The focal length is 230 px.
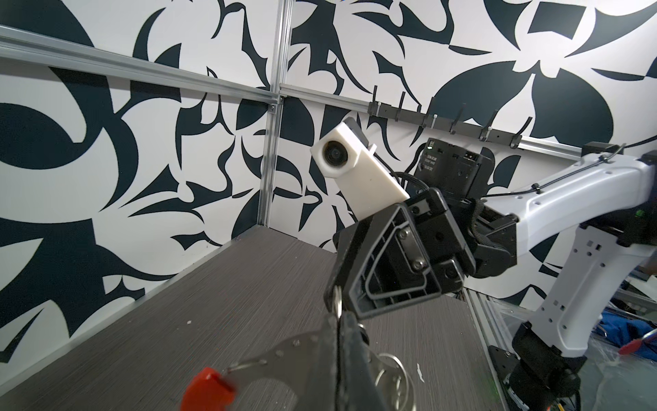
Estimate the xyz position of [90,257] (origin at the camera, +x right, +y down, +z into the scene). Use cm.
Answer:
(-42.2, 9.8, 39.2)

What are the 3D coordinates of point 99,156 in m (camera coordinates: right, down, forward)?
(-0.384, -0.061, 0.369)

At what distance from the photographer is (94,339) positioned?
38.2 cm

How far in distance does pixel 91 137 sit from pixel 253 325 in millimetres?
408

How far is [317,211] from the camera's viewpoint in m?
0.831

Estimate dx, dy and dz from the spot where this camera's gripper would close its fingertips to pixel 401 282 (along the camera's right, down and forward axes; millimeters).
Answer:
(45, 4, 63)

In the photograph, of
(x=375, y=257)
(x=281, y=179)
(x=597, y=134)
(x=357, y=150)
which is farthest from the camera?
(x=281, y=179)

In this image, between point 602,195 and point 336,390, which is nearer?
point 336,390

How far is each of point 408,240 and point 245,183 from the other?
688 millimetres

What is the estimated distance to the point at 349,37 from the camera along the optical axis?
0.665 meters

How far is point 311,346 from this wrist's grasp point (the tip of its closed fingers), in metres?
0.065

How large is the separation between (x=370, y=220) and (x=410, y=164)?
56.3 cm

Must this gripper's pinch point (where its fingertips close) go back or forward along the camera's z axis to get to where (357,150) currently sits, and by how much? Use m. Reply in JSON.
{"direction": "forward", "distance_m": 0.081}

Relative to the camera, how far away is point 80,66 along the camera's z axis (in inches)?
11.78

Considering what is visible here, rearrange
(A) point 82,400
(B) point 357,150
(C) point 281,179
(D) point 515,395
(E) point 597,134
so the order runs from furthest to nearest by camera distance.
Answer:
1. (C) point 281,179
2. (E) point 597,134
3. (D) point 515,395
4. (A) point 82,400
5. (B) point 357,150

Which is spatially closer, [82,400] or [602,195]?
[602,195]

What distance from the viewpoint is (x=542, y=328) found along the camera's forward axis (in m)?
0.389

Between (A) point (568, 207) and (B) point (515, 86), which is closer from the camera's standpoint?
(A) point (568, 207)

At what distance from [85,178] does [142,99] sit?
0.150 metres

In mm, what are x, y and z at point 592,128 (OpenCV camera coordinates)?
(627, -156, 562)

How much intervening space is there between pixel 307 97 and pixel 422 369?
0.719 metres

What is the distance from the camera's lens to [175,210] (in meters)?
0.527

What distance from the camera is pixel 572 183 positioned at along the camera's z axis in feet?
0.898

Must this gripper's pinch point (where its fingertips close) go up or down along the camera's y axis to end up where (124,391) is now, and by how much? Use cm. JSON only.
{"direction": "down", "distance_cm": 21.0}

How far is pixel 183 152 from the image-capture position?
512mm

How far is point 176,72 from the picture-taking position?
0.416m

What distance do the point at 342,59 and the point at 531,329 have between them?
0.741 meters
